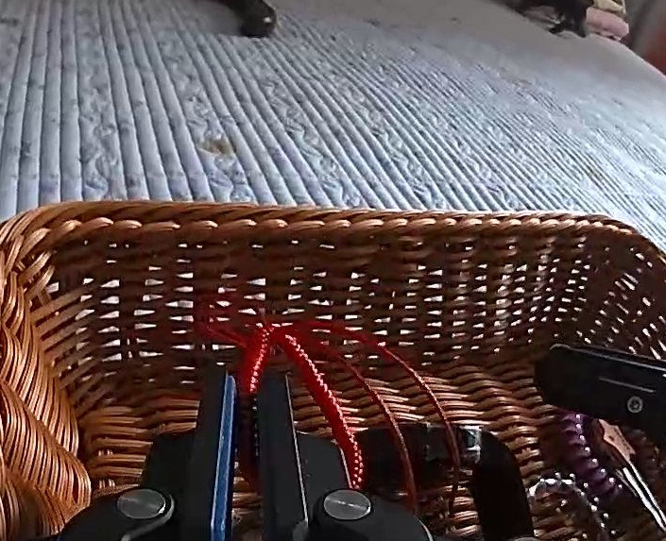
What depth does the camera see point (648, 167) at? Round it. 0.58 m
How far is point (648, 167) away from point (173, 221)? Round it. 0.59 m
Can you tell how far point (612, 282) is from the camera? Round it. 0.26 m
Out of point (77, 15) and point (547, 516), which is closer in? Point (547, 516)
How far apart are point (612, 282) and point (323, 477) in real space, point to point? Round it. 0.22 m
